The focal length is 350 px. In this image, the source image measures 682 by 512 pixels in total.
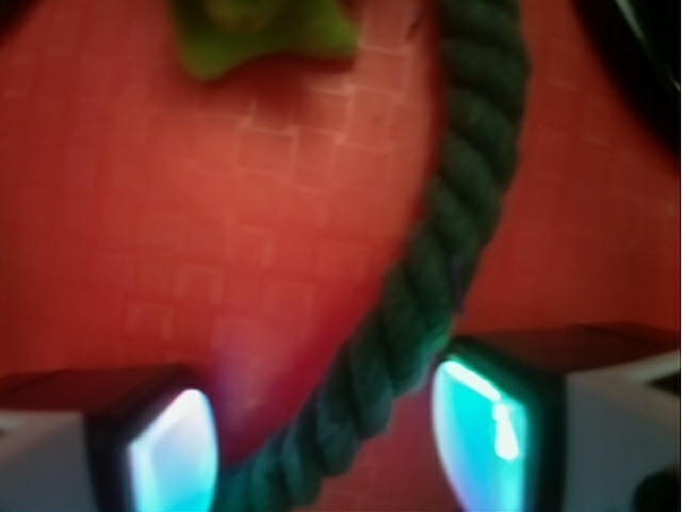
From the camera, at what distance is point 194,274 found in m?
0.06

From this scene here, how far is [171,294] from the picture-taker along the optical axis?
0.202 ft

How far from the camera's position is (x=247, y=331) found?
0.205 feet

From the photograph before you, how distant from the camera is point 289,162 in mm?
60

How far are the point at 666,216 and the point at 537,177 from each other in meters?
0.03

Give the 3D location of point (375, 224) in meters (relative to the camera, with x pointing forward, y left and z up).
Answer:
(0.060, -0.009, 0.006)

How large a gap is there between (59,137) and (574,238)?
95 millimetres

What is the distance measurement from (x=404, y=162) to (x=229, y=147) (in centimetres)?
3.0

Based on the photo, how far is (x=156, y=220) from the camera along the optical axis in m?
0.06

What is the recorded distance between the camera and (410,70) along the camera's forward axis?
0.06 m

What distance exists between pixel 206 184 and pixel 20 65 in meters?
0.04

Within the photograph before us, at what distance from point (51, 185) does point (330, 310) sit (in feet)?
0.18

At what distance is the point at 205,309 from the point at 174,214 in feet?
0.06

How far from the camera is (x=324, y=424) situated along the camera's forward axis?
0.06 metres

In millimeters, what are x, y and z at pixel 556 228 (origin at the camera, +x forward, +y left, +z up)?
(60, -41, 6)

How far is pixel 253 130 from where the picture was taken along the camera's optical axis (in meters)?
0.06

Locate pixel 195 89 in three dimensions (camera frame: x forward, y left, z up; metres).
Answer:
(0.059, 0.022, 0.030)

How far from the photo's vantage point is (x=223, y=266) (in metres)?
0.06
